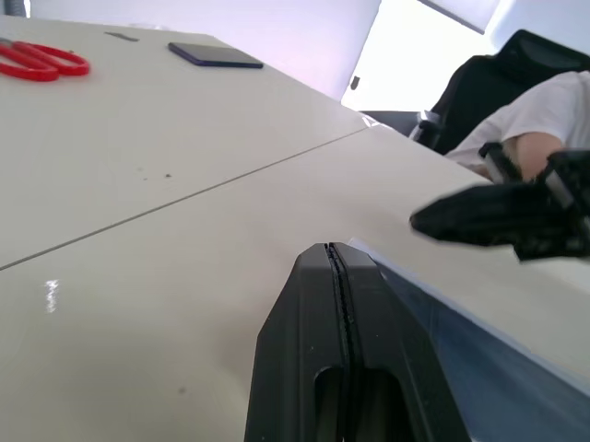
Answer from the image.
Query: Give the 3D distance separating the spot at pixel (x=134, y=210) and the spot at pixel (x=285, y=167). Reply in plain English.
Result: Roughly 6.6 inches in a straight line.
Query: Estimate how far from the lens the spot at pixel (x=350, y=320) is. Reply in plain English.
Result: 2.5 inches from the camera.
Query: Report the depth value at the spot at pixel (x=509, y=228). Reply in plain English.
Result: Estimated at 7.8 inches.
Query: How far from the spot at pixel (x=211, y=192) is the spot at pixel (x=509, y=228)? Reply in plain English.
Result: Roughly 8.0 inches.
Query: How far are the spot at pixel (x=376, y=321) and the spot at pixel (x=578, y=120) from each other? Reply in plain English.
Result: roughly 40.0 inches
Query: Distance of the spot at pixel (x=211, y=192) from the lens? Reply in plain English.
Result: Its depth is about 11.2 inches.
Query: What's the depth to the spot at pixel (x=376, y=321)? Reply in plain English.
Result: About 2.5 inches.
Query: Tell me if the spot at pixel (x=134, y=210) is nearer to the camera than 20 inches. True or false?
Result: True
